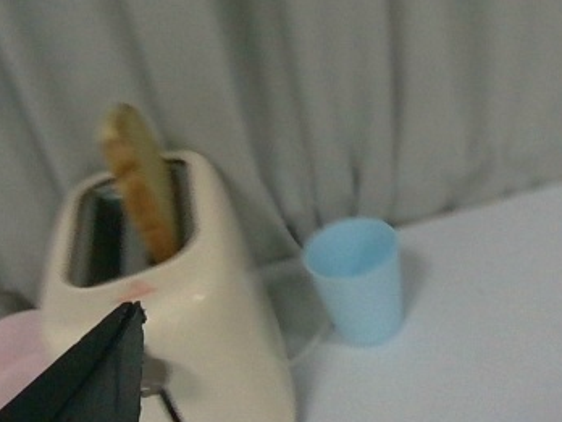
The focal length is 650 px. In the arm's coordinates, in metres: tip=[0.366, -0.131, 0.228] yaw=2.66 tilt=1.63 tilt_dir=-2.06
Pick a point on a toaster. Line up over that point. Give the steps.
Toaster: at (217, 388)
Spot straight below the gripper: below the image
Offset right in the image ≈ -0.126 m
Offset up in the image ≈ 0.214 m
Image right, in the arm's axes = (cos(yaw), sin(yaw)) = (cos(2.66), sin(2.66)) = (-0.886, 0.463)
Image up, in the arm's axes = (-sin(yaw), cos(yaw)) = (-0.463, -0.886)
Move = offset right × image right + offset up × image up = -0.126 × (-0.886, 0.463) + 0.214 × (-0.463, -0.886) = (0.013, -0.248) m
Target = tip + move = (0.366, -0.131) + (0.013, -0.248) = (0.379, -0.379) m
Distance to move = √(0.013² + (-0.248)²) = 0.248 m
Lined up before moving (within 0.02 m)? 0.248 ≥ 0.02, so no
